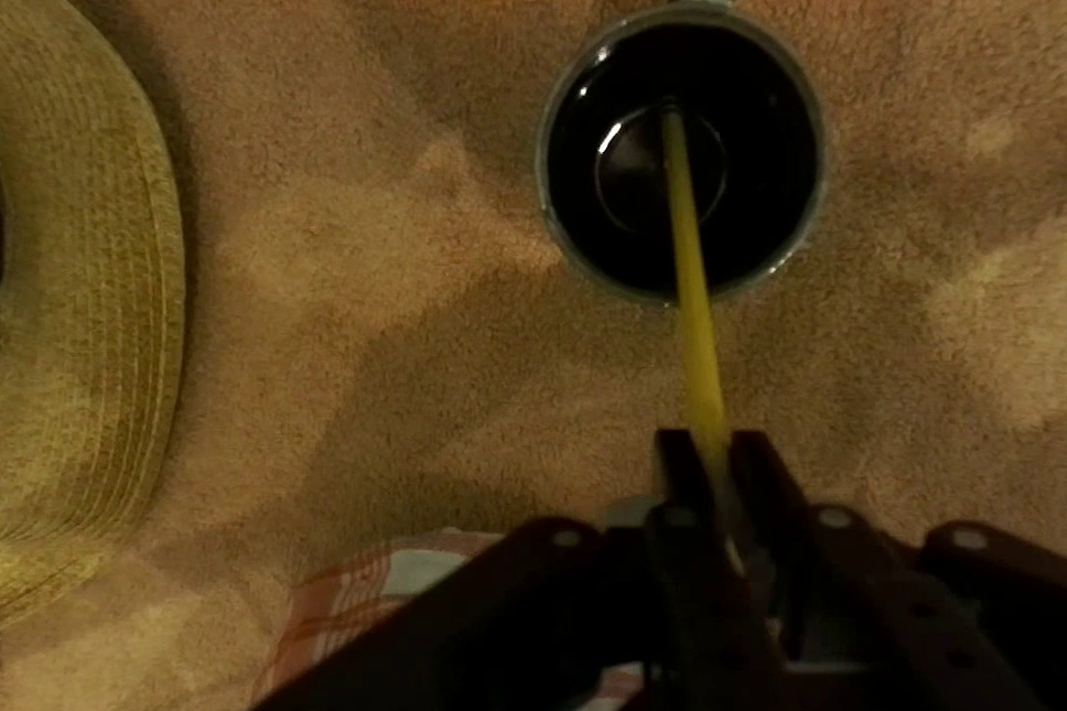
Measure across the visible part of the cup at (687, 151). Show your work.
Physical size ~ 7.2 cm
Edges: (540, 198), (818, 111)
Apparent size = sqrt((818 - 540)**2 + (198 - 111)**2) = 291 px
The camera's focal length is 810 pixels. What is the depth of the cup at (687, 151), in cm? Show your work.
Depth = focal length * physical size / apparent size = 810 * 7.2 / 291 = 20.0 cm
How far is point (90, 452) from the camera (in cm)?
28.7
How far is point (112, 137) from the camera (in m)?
0.272
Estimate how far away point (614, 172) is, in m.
0.281
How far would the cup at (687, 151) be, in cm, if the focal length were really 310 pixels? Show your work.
Depth = focal length * physical size / apparent size = 310 * 7.2 / 291 = 7.7 cm
